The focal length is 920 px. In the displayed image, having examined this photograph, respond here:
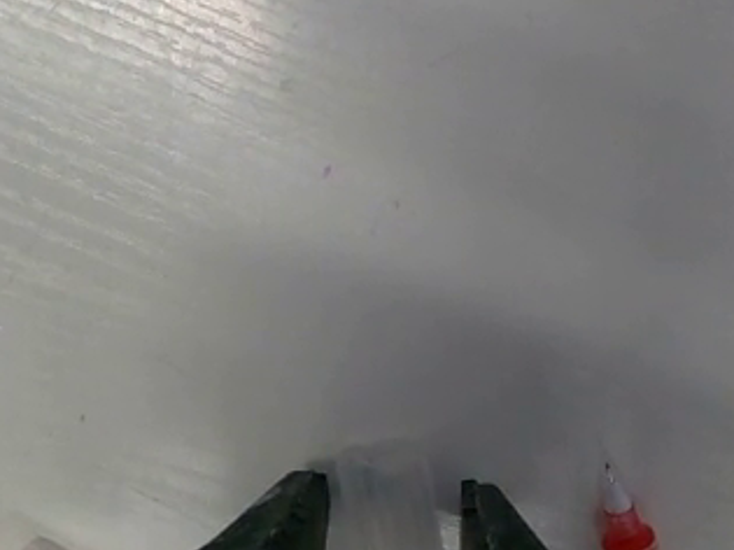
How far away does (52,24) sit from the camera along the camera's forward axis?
0.133m

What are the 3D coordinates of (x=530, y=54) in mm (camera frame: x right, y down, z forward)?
(23, -31, 133)

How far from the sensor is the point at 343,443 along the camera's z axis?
0.479 ft

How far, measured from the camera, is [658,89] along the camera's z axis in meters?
0.134

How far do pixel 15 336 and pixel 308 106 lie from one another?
0.057m

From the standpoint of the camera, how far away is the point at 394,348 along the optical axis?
0.142 meters

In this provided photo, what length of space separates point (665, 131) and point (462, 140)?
30 millimetres

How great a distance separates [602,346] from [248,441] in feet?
0.191

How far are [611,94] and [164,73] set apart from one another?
6.3cm

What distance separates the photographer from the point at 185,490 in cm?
14.8

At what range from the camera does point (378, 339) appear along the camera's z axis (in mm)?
142

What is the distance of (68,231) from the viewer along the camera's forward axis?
139mm

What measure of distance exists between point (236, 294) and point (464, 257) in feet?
0.115

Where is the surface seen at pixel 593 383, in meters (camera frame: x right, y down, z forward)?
(0.036, 0.017, 0.143)

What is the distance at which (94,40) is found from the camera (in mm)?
133

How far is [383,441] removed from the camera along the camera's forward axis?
14.6 cm

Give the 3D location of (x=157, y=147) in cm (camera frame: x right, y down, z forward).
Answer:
(-3.0, -1.8, 13.6)

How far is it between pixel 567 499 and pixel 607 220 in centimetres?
4.7
